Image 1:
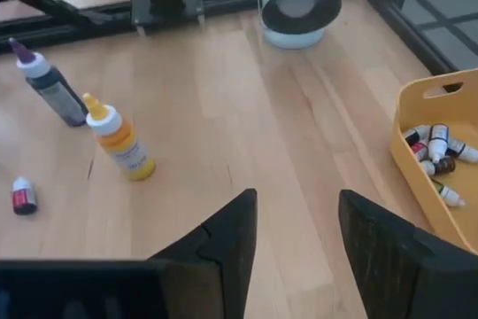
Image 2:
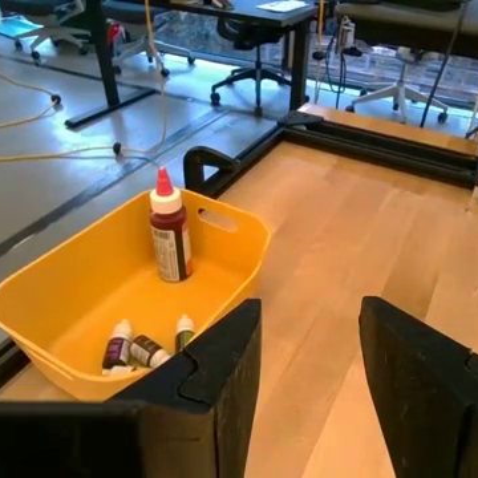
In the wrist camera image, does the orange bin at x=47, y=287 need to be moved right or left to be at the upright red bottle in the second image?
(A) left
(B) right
(B)
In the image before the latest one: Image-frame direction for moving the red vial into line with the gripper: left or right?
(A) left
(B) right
(B)
